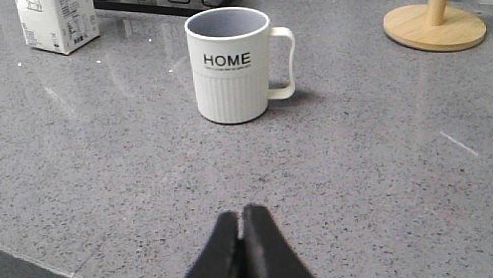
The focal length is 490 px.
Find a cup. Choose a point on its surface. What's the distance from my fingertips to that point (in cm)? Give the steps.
Where the fingertips would meet: pixel (248, 246), depth ≈ 11.7 cm
Cup: pixel (232, 64), depth ≈ 43.1 cm
Ahead = object depth - fingertip depth = 43.1 - 11.7 = 31.4 cm
Right of the fingertips ≈ -1.3 cm
Down from the fingertips ≈ -7.6 cm
Total distance = sqrt(ahead^2 + right^2 + down^2) = sqrt(31.4^2 + (-1.3)^2 + (-7.6)^2) = 32.3 cm
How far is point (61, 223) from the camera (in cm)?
37.8
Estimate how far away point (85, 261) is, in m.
0.34
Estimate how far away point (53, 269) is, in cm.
34.0
